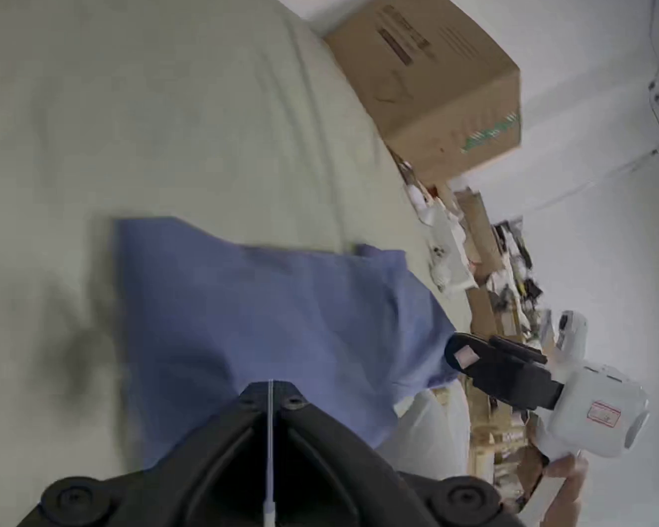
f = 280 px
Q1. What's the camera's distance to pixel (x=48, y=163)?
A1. Approximately 0.092 meters

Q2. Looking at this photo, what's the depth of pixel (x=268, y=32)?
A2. Approximately 0.430 meters

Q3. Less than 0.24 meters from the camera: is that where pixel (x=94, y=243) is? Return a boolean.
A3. True

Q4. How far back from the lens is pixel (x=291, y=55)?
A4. Approximately 0.459 meters

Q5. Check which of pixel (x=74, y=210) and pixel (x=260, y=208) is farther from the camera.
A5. Pixel (x=260, y=208)

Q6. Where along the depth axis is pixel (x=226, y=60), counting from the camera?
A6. Approximately 0.266 meters

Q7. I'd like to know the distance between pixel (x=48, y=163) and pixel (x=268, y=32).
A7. Approximately 0.527 meters

